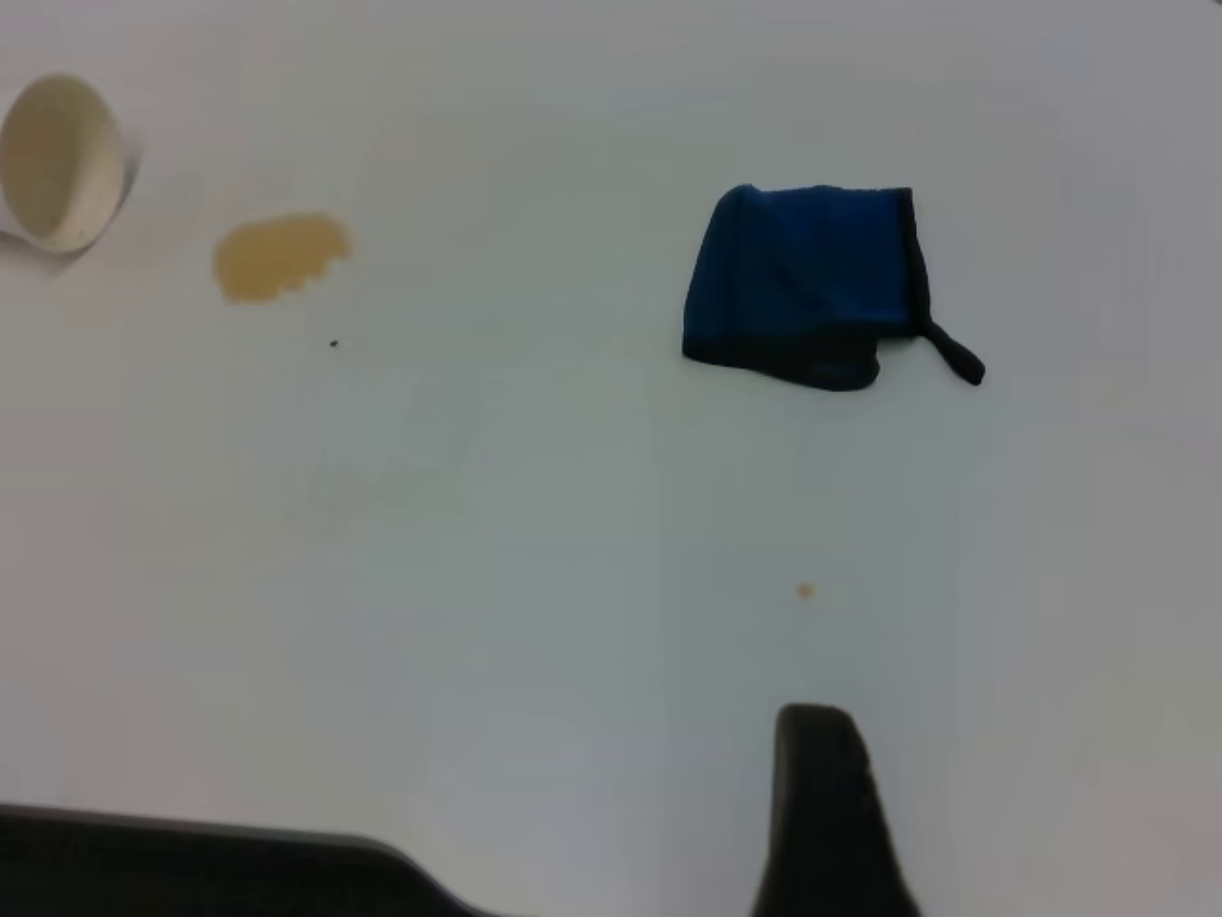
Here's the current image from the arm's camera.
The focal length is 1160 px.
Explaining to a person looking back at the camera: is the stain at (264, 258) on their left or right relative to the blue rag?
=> right
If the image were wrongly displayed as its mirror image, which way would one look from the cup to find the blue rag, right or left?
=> left
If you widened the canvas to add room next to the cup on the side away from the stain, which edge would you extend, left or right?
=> left
